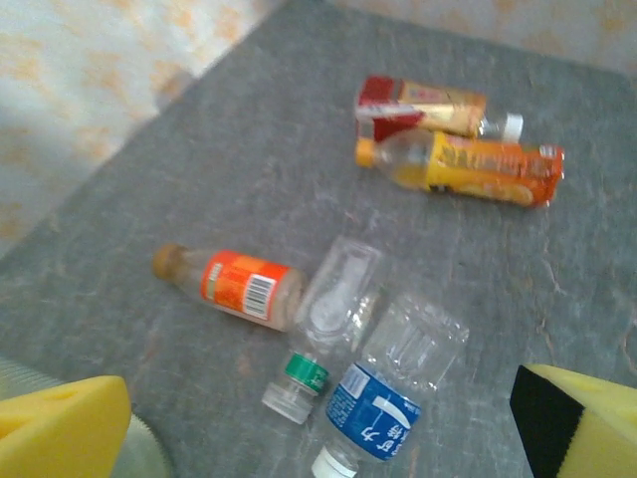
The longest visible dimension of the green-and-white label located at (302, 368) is 0.035m.
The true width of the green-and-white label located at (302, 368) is 0.019m.
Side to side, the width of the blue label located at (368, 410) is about 0.061m.
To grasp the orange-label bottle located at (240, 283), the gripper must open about 0.051m.
